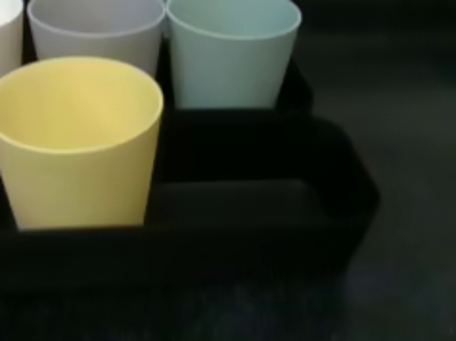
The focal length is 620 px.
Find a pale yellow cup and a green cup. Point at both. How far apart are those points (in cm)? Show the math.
Pale yellow cup: pixel (71, 110), depth ≈ 29.5 cm
Green cup: pixel (228, 46), depth ≈ 31.9 cm
Offset across the image ≈ 8.3 cm
Depth offset = 31.9 - 29.5 = 2.4 cm
Total distance = √(offset across the image² + depth offset²) = √(8.3² + 2.4²) = 8.6 cm
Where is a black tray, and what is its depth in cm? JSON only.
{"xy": [263, 190], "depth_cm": 34.7}
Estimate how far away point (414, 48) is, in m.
0.515
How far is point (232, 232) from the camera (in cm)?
26.5
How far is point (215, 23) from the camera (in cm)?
37.6
